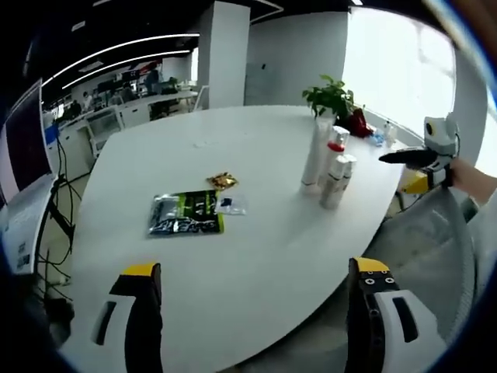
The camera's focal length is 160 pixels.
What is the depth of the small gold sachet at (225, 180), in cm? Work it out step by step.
Actual span: about 6.1 cm
Opposite edges: (212, 185), (234, 177)
Span in pixels = sqrt((234 - 212)^2 + (185 - 177)^2) = 23 px
Distance from the camera = focal length * actual span / span in pixels = 160 * 6.1 / 23 = 42.4 cm
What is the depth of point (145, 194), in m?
0.347
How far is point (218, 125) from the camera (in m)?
0.773
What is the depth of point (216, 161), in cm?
48.5
